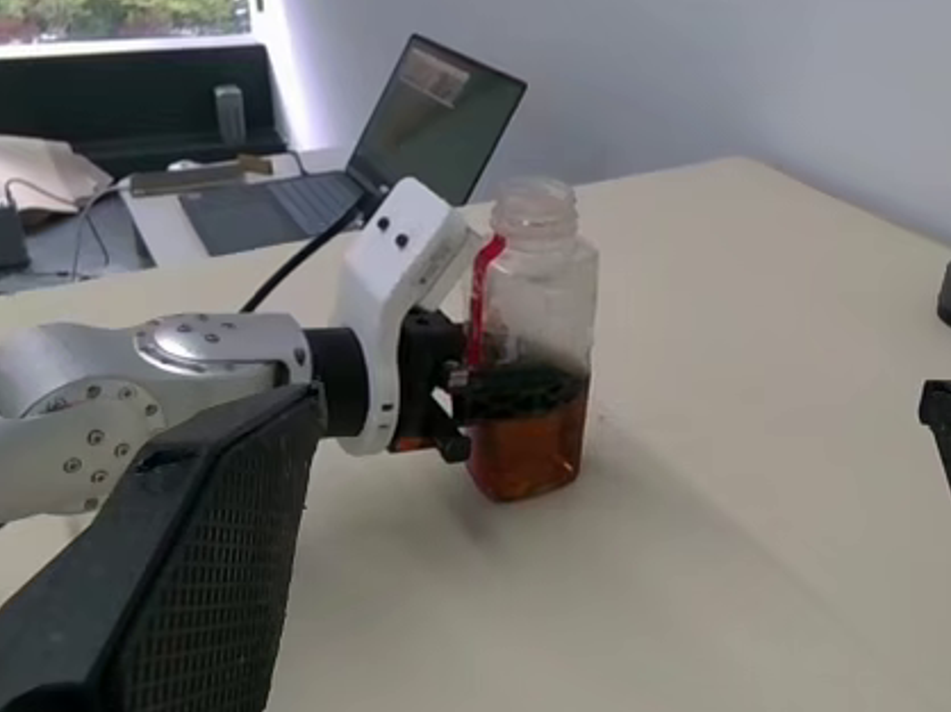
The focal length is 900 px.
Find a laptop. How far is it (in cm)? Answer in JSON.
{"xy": [437, 123], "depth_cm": 95.6}
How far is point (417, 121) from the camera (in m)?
0.988
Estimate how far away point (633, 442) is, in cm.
47.6
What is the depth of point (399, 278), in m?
0.355
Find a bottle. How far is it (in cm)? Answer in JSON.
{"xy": [533, 287], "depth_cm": 38.5}
